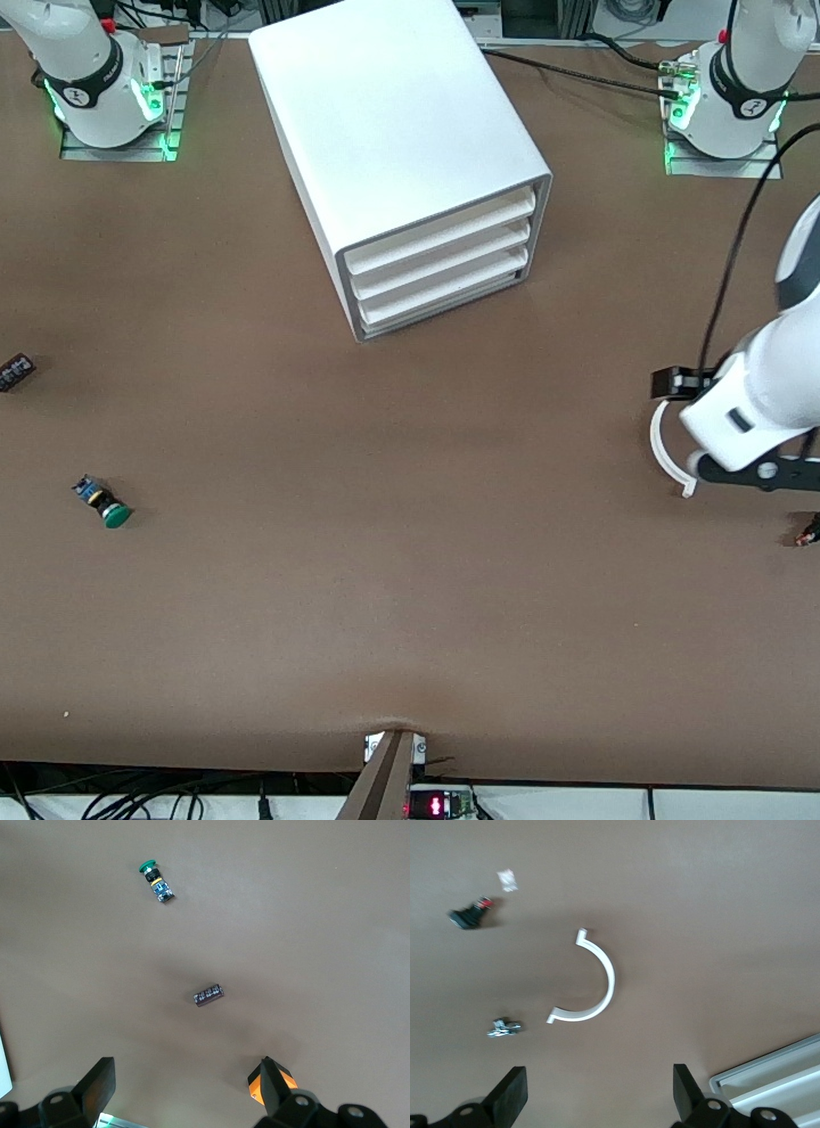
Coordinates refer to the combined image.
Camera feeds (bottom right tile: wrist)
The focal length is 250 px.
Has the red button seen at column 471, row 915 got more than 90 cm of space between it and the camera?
No
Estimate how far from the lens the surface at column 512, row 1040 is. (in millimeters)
524 mm.
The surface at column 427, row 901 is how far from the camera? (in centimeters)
Roughly 43.0 cm.
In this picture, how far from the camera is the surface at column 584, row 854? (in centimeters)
That's 39.4 cm.
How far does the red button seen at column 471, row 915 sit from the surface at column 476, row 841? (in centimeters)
It's about 11.8 cm.
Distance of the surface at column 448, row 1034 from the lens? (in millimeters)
The camera is 526 mm from the surface at column 448, row 1034.
